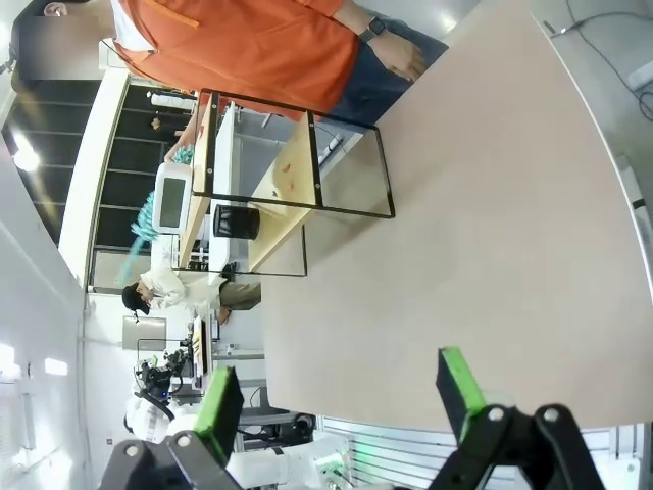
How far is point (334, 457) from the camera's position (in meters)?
0.98

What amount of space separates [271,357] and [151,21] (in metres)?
1.05

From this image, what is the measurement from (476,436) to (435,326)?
0.49 meters

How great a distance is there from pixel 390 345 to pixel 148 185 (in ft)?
21.67

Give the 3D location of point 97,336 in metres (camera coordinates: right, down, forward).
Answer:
(-3.836, 1.407, 5.167)

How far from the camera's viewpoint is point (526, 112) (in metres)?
0.41

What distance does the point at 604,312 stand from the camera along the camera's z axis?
1.007 ft

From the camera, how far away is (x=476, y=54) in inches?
18.99

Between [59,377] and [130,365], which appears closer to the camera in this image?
[59,377]

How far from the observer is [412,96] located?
0.63 meters

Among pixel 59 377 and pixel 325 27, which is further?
pixel 59 377

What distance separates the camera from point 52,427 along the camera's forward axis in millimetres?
3023

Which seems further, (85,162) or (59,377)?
(85,162)

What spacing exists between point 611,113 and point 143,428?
2.02m

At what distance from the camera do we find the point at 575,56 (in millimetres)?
1142

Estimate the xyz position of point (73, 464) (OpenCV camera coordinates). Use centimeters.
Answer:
(-352.4, 296.4, 357.1)

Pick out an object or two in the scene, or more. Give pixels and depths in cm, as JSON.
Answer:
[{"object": "shelf", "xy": [291, 169], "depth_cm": 69.2}]

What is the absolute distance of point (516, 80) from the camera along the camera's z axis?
0.42 m
